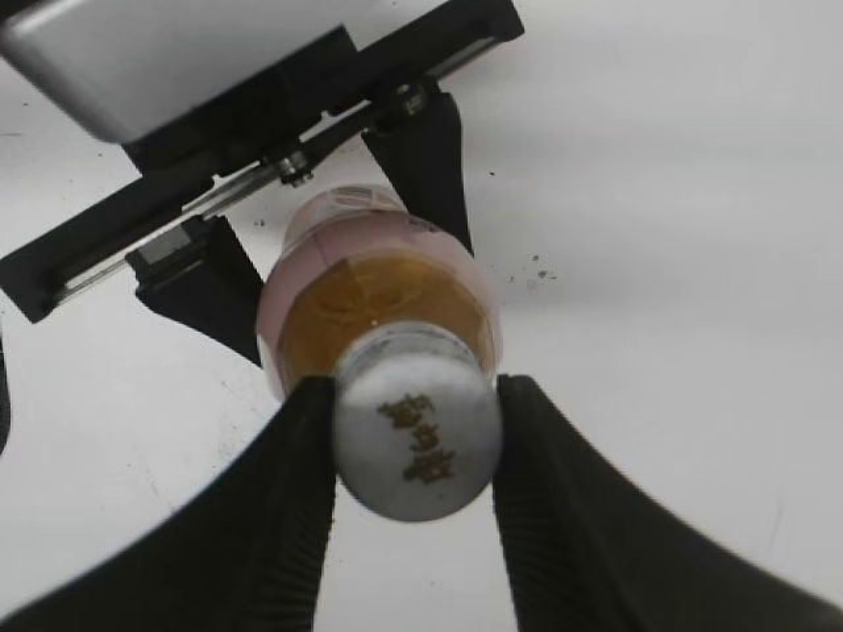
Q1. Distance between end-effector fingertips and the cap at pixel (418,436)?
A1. 2.2cm

